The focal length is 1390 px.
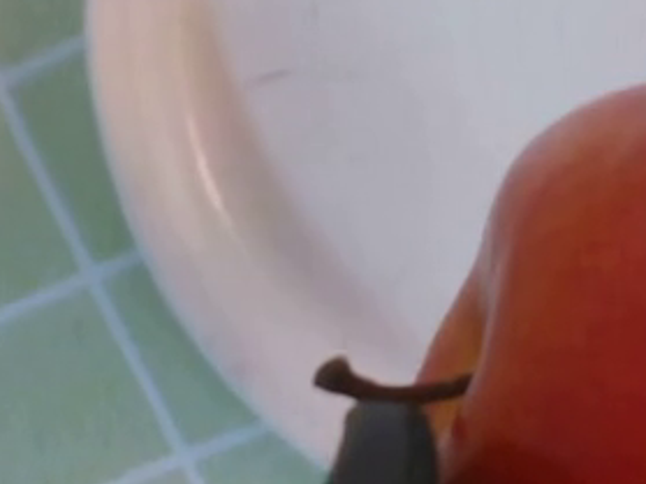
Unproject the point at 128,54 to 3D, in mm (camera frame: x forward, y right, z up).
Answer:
(237, -33, 32)

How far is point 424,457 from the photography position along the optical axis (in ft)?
0.326

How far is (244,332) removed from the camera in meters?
0.244

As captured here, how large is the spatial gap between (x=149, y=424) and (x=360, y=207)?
0.202 feet

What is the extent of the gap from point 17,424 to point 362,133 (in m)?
0.092

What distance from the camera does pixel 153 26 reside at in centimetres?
23.8

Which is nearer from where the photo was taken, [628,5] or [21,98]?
[628,5]

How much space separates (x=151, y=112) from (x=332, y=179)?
34mm

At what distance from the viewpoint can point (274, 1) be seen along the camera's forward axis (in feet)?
0.798

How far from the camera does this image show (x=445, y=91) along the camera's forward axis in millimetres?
242

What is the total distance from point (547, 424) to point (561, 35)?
15.0cm

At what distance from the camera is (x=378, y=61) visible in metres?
0.243

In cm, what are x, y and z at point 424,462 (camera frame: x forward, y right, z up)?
(9.9, 0.7, -1.6)

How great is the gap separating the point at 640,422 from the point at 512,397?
11 mm

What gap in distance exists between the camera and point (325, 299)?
0.251m

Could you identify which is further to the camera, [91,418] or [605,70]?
[91,418]

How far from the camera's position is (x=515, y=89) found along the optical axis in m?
0.239

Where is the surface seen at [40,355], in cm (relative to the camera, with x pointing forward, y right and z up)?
(27.1, -5.5, -2.2)

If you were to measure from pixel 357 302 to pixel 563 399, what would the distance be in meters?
0.157

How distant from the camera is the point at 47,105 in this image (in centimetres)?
25.9

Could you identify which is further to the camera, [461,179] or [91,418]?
[91,418]
